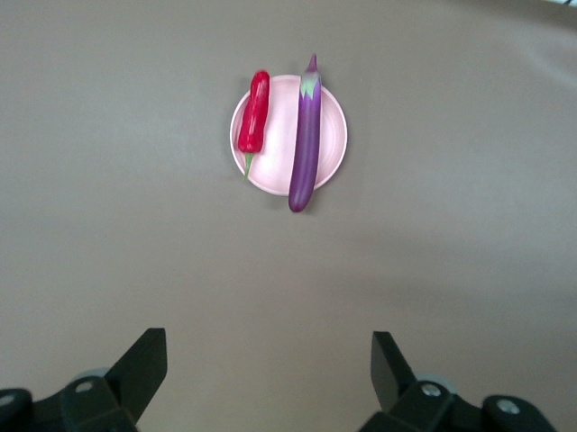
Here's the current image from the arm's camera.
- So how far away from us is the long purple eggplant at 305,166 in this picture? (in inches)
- approx. 21.9 in
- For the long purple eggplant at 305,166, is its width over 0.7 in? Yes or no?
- yes
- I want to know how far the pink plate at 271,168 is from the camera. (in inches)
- approx. 24.2 in
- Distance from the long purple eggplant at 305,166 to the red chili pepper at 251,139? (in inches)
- approx. 4.0 in
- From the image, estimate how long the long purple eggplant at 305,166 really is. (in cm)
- approx. 25.8 cm
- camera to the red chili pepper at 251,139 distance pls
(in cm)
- approx. 57.2 cm
